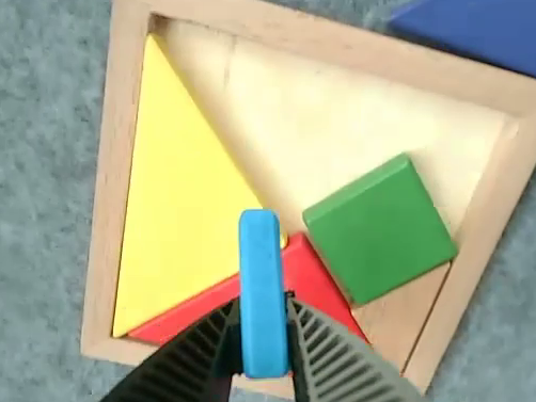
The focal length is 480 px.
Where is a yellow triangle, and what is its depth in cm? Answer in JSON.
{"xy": [178, 209], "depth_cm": 14.5}
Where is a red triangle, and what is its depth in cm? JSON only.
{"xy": [312, 289], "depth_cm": 15.5}
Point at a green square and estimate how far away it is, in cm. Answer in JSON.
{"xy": [381, 228], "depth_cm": 14.5}
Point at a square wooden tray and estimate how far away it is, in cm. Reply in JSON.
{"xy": [531, 125], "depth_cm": 13.3}
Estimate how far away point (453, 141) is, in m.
0.142
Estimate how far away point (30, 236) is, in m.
0.160
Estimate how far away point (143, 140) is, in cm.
13.6
